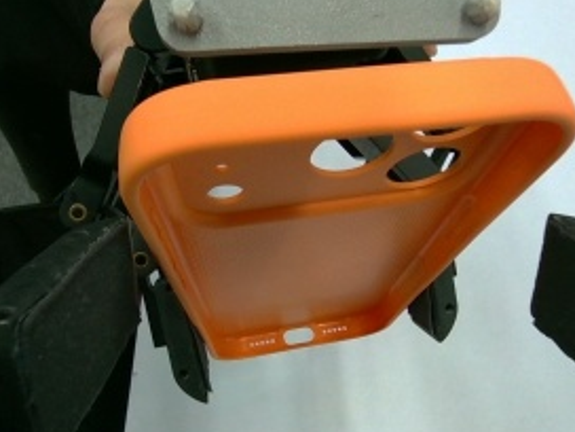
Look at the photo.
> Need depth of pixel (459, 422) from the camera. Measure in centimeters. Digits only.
23.5
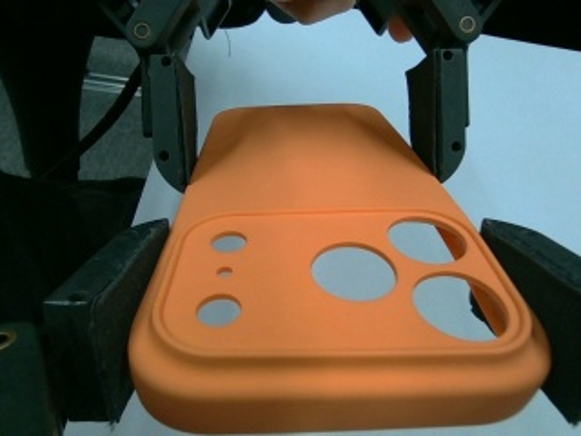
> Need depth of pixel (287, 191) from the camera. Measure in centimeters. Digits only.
9.9
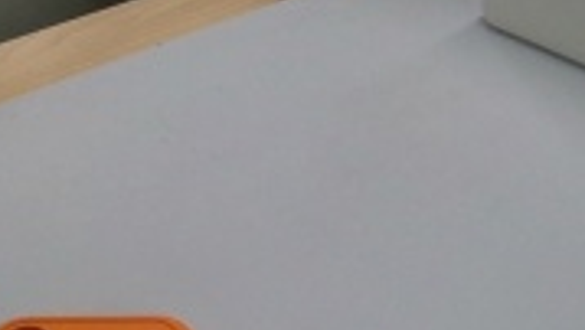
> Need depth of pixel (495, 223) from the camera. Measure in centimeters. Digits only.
32.8
